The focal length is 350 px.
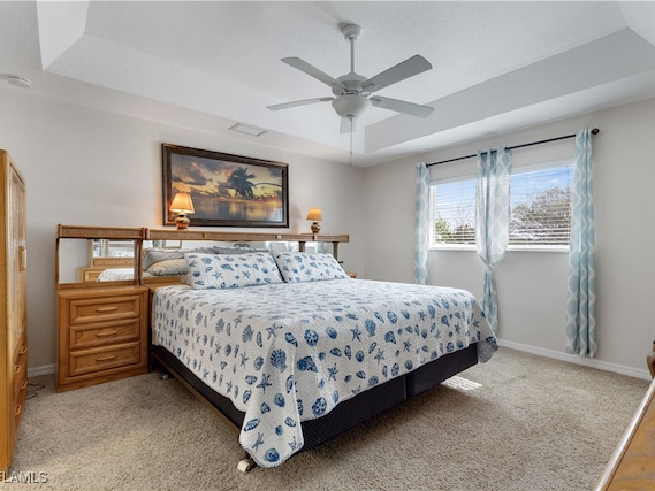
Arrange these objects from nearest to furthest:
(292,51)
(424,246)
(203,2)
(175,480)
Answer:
(175,480) → (203,2) → (292,51) → (424,246)

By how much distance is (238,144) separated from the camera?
13.7 feet

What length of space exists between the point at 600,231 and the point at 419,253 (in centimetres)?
196

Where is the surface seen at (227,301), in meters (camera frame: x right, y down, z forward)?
(-0.65, 0.37, 2.27)

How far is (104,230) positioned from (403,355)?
2.71m

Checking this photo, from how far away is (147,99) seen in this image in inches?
120

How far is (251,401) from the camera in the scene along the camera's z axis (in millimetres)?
1544

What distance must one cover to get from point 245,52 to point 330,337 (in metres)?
2.43

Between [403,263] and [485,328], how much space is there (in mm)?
2253

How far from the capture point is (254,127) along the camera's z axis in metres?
3.70

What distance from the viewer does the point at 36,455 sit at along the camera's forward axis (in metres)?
1.85

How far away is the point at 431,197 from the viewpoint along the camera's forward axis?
184 inches

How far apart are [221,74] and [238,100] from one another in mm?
304

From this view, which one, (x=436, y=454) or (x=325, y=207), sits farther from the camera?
(x=325, y=207)

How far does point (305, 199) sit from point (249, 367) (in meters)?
3.43

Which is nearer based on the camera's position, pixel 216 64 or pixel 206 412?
pixel 206 412

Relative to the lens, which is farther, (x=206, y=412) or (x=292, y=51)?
(x=292, y=51)

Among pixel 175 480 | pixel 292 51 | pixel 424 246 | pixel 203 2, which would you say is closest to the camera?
pixel 175 480

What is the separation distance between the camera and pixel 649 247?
115 inches

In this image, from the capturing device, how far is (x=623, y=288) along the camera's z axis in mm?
3048

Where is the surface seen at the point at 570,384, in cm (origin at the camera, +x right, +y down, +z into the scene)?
(197, 113, 277)

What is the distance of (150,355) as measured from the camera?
302 centimetres

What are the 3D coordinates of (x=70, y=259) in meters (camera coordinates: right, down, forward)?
(-2.17, 0.12, 3.00)
